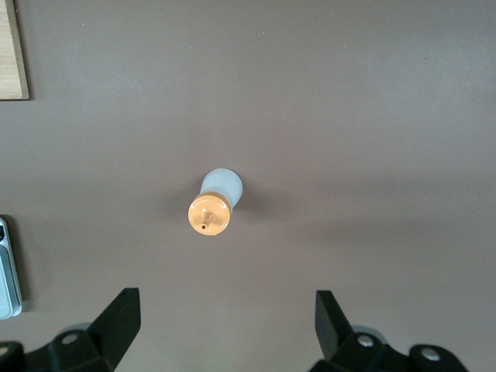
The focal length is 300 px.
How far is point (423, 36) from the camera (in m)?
0.467
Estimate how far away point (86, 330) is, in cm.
11.3
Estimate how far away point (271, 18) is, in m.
0.466
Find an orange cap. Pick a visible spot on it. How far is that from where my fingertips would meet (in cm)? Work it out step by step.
Where the fingertips would meet: pixel (230, 296), depth: about 16.4 cm
Orange cap: pixel (209, 215), depth: about 37.1 cm
Forward = object depth - fingertip depth = 37.1 - 16.4 = 20.7 cm
Right of the fingertips: about -3.9 cm
Down from the fingertips: about -2.5 cm
Distance = sqrt(forward^2 + right^2 + down^2) = sqrt(20.7^2 + (-3.9)^2 + (-2.5)^2) = 21.2 cm
